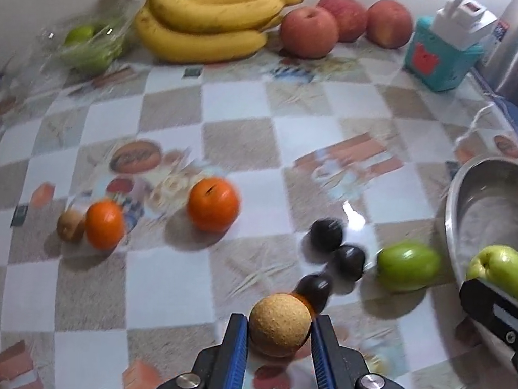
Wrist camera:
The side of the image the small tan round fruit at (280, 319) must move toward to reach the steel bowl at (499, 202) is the right.
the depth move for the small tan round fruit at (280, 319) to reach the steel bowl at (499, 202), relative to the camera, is farther
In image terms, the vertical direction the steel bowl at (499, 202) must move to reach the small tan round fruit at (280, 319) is down.
